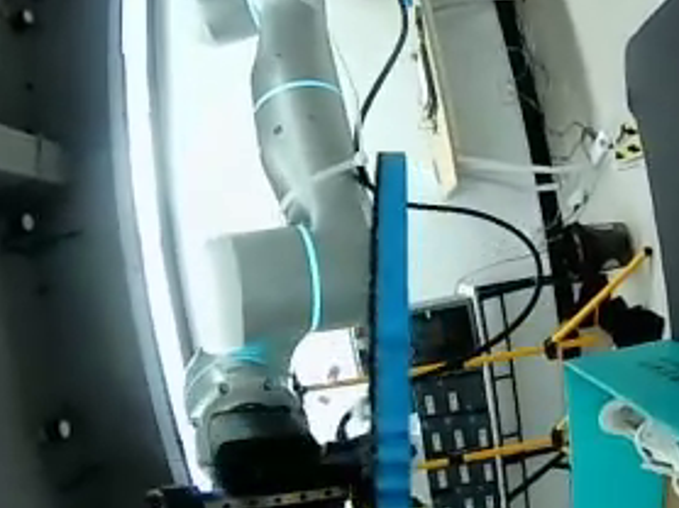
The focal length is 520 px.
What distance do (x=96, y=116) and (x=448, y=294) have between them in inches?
103.69

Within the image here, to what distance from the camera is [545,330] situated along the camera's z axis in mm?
2950

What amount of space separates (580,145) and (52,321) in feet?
11.409

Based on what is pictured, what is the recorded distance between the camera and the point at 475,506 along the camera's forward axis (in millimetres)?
2535

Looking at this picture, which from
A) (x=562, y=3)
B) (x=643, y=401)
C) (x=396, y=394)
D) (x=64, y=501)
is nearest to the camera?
(x=396, y=394)

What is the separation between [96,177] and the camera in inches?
124.74

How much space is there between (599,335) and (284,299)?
7.479 feet

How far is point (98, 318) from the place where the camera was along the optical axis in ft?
10.295

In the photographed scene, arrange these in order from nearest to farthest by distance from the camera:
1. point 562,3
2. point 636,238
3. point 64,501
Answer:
point 636,238, point 562,3, point 64,501

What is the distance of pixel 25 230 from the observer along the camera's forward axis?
2.966 m

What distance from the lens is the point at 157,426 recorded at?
121.84 inches

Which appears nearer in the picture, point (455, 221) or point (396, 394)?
point (396, 394)

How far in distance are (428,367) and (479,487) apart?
2.742 feet

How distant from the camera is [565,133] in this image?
269.7cm

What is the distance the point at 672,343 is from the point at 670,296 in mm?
61

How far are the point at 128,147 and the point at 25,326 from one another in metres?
1.299

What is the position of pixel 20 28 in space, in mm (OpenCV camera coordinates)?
(-2352, -1748, 2994)

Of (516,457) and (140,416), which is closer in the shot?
(516,457)

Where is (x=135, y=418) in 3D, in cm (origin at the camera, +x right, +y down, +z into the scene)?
(-138.2, 104.3, 311.0)

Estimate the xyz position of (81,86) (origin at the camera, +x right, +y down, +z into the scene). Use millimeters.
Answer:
(-1820, -1233, 3186)

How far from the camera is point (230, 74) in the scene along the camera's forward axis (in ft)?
10.768

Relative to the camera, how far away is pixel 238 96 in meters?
3.274

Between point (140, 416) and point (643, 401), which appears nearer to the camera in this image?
point (643, 401)
